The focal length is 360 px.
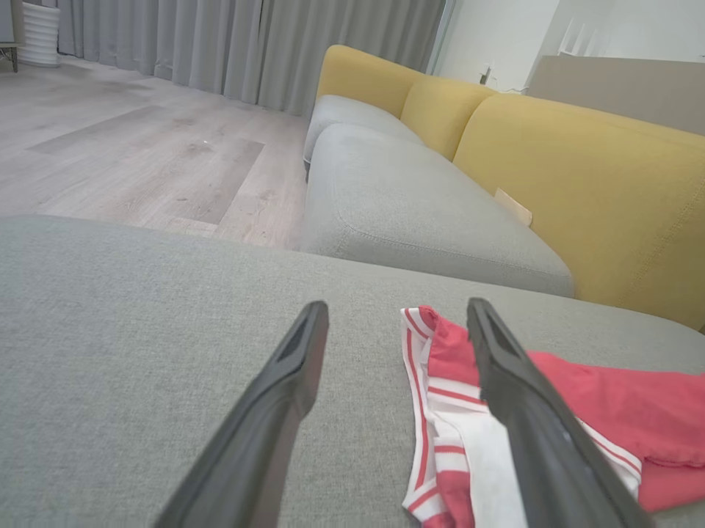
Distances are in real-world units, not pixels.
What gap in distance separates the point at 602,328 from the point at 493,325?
45.7 cm

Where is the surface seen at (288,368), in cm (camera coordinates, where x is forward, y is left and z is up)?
(8.2, 1.4, -2.4)

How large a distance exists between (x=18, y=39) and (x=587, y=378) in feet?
10.589

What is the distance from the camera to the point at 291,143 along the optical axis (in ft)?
8.210

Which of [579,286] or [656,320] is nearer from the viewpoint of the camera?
[656,320]

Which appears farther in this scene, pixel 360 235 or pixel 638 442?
pixel 360 235

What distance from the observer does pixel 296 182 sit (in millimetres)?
1835

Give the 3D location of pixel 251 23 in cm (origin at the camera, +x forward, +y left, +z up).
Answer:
(317.5, 84.5, 203.3)

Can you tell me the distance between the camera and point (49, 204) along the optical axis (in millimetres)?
1099

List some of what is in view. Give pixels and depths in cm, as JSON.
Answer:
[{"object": "wooden floor", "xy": [109, 147], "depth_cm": 160.3}, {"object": "yellow backrest", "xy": [623, 191], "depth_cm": 71.2}]

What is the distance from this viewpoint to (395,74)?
2.612m

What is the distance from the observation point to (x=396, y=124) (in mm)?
2046

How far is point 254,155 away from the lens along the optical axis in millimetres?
2049

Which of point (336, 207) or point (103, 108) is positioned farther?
point (103, 108)

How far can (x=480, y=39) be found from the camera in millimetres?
2313

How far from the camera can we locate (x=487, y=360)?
7.9cm

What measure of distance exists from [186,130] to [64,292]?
2.109 m

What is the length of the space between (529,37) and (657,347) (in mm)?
1903
